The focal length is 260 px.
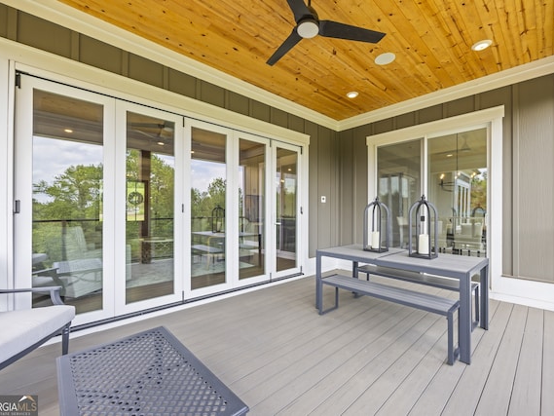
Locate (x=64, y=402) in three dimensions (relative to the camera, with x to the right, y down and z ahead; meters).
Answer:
(-0.83, 0.76, 1.06)

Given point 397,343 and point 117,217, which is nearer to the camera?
point 397,343

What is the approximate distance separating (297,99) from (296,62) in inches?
44.6

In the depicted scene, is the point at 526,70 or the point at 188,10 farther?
the point at 526,70

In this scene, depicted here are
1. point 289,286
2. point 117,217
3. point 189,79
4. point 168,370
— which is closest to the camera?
point 168,370

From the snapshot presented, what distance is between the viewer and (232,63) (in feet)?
10.9

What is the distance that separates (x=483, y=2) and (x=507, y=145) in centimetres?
194

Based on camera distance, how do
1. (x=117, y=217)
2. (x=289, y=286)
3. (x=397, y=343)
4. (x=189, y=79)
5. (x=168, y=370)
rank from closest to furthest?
(x=168, y=370) < (x=397, y=343) < (x=117, y=217) < (x=189, y=79) < (x=289, y=286)

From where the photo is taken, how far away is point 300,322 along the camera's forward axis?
2769 millimetres

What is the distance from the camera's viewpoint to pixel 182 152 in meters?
3.25

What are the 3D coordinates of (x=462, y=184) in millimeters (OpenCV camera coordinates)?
(2853, -357, 3883)

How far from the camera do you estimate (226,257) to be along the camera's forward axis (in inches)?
145

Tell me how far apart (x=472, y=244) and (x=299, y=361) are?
3375 mm

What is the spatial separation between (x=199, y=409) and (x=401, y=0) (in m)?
3.22

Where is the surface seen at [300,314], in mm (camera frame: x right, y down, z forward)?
(276, 1221, 2997)

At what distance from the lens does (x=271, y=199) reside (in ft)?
13.9

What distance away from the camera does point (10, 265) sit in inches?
88.4

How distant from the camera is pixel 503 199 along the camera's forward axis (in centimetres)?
337

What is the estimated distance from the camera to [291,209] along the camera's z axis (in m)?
4.62

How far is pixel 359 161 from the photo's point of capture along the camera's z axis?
5.10 metres

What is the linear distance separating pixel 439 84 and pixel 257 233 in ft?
11.5

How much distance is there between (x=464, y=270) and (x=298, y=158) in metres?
3.22
